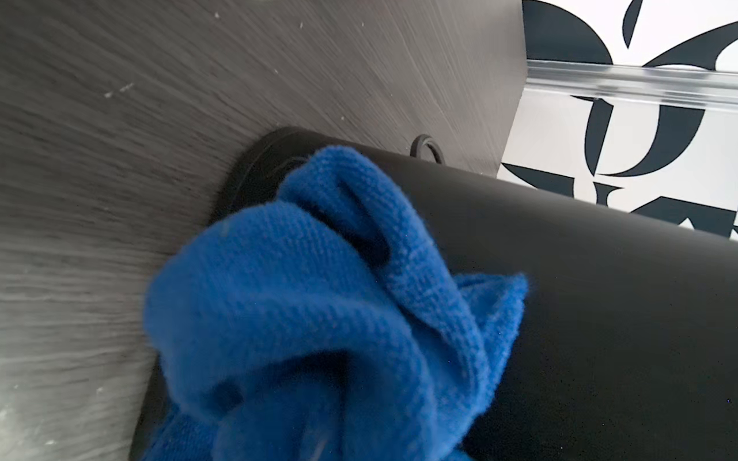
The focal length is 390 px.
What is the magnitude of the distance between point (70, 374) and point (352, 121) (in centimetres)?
16.7

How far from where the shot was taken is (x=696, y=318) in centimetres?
8.9

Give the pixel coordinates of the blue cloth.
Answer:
[324,318]

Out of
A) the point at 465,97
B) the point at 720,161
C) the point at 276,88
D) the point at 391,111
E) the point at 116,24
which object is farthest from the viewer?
the point at 720,161

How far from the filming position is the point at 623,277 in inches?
3.82

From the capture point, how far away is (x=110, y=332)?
0.411ft

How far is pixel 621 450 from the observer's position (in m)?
0.09

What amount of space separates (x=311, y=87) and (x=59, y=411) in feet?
0.50

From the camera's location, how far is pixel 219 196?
0.15 metres

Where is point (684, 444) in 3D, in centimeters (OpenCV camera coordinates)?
(6.2, 4.0, 8.1)

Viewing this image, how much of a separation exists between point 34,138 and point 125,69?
30 millimetres

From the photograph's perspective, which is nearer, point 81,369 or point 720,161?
point 81,369

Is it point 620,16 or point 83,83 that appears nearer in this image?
point 83,83

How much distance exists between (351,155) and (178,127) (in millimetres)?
81

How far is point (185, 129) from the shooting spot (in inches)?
5.12

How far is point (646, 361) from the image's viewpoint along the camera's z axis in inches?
3.44

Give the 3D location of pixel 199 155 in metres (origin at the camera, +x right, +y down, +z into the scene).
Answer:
(-0.062, -0.026, 0.137)

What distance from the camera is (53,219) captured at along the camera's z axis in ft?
0.33
